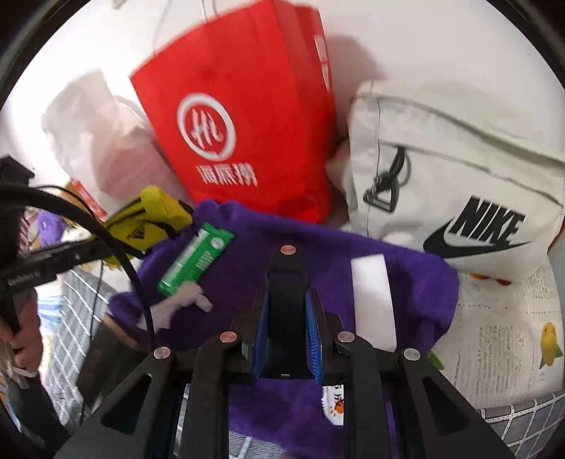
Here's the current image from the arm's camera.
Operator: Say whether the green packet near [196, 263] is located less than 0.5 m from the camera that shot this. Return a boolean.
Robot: True
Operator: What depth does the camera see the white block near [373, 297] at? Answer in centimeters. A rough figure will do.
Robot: 15 cm
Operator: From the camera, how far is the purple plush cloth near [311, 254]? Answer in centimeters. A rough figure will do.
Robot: 25 cm
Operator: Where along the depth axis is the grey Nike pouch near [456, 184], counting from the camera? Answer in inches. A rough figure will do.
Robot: 6 in
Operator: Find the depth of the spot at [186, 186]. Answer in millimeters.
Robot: 318 mm
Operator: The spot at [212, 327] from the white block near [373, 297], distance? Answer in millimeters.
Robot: 170 mm
